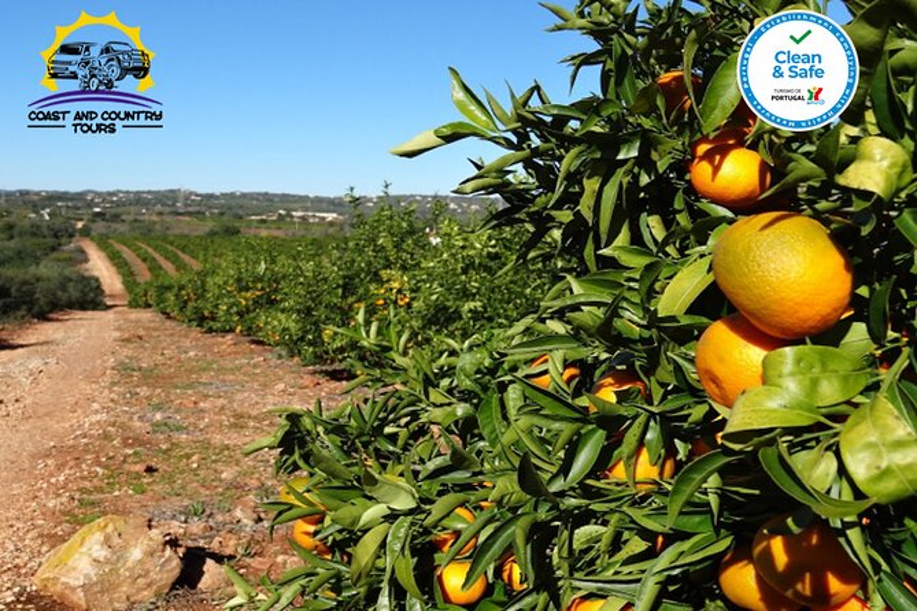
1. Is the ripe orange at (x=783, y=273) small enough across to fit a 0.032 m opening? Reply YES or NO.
NO.
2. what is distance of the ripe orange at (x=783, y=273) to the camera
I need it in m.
About 0.577 m.
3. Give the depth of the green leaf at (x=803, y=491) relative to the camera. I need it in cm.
About 52.2 cm.
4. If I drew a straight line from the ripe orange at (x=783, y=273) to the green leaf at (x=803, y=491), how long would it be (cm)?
About 12.1 cm.
